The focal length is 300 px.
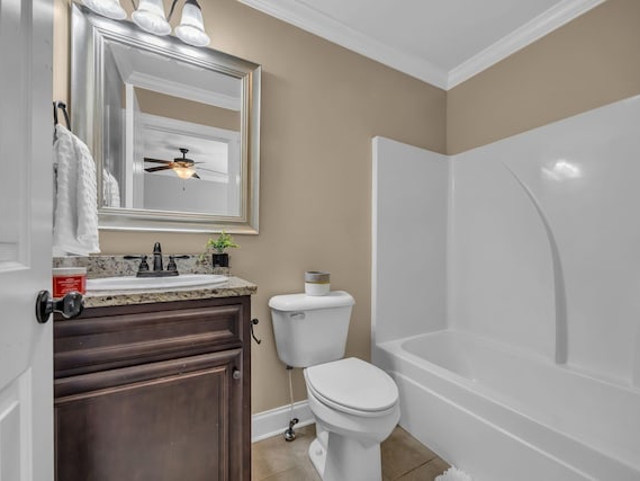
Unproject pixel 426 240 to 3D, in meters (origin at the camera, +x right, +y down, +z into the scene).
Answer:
(0.83, 0.00, 2.25)

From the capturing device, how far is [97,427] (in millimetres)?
894

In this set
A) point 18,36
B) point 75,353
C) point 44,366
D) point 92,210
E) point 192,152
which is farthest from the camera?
point 192,152

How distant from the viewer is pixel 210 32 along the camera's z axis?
1586 mm

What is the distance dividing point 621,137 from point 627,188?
10.4 inches

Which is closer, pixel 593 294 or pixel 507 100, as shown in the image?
pixel 593 294

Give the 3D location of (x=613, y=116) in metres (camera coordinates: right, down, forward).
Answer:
(1.54, -0.65, 1.50)

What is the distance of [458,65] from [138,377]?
2788 mm

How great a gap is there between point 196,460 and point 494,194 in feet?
7.25

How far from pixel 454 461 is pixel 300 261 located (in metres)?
1.30

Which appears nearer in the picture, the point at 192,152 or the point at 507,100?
the point at 192,152

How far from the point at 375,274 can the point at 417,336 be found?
1.94 ft

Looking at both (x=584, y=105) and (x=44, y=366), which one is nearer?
(x=44, y=366)

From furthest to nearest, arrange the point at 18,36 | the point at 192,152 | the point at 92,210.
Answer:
the point at 192,152, the point at 92,210, the point at 18,36

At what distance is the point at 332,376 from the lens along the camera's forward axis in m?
1.41

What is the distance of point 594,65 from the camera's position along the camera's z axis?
5.36ft

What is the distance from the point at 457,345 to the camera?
7.15 ft

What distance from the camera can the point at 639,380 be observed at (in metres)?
1.38

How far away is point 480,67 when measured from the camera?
218 cm

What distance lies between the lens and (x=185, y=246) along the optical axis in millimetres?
1519

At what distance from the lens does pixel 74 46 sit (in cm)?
131

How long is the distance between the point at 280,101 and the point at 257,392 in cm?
168

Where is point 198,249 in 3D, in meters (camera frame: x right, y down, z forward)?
(-0.62, 0.05, 1.55)
